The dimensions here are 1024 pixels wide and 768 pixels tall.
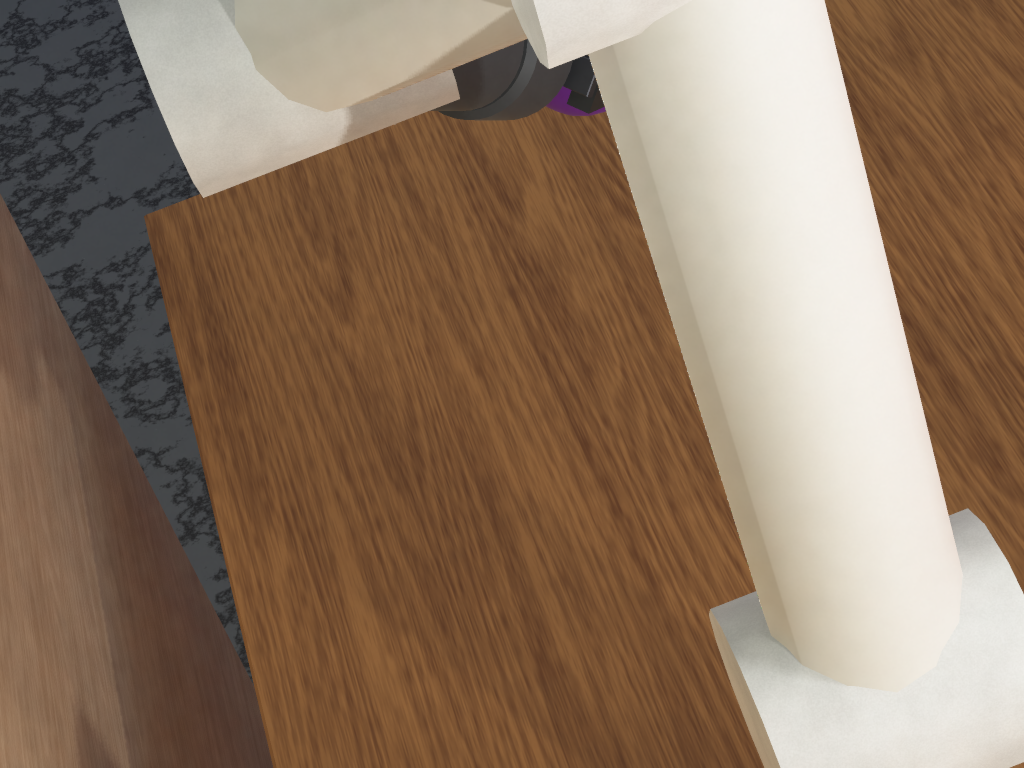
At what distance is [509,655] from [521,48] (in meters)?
0.35

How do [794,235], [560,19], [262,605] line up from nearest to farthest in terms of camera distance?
1. [560,19]
2. [794,235]
3. [262,605]

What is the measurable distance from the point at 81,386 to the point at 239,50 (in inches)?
31.23

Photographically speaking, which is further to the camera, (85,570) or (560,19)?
(85,570)

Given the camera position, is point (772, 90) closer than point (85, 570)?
Yes

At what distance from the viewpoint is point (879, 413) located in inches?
33.58

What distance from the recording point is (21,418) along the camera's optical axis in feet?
4.66

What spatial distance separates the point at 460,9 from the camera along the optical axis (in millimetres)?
816

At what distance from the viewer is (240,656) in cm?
229.0

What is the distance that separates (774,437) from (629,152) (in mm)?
119

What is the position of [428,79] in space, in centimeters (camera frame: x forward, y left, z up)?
(95.4, 3.2, 11.8)

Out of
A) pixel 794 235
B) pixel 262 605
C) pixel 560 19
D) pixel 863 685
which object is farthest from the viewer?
pixel 262 605

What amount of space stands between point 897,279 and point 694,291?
62.1cm

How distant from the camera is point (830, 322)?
822 millimetres

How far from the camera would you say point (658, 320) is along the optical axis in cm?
145.0

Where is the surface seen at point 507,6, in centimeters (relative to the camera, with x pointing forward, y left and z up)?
(79.9, 0.1, 12.3)

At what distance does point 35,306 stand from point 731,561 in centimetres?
56.4

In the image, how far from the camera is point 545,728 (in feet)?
4.06

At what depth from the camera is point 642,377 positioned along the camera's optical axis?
1416 mm

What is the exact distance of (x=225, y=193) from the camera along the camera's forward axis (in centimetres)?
167.5

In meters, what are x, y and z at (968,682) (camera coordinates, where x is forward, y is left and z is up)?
(0.925, -0.172, -0.112)

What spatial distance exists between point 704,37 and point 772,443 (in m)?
0.17
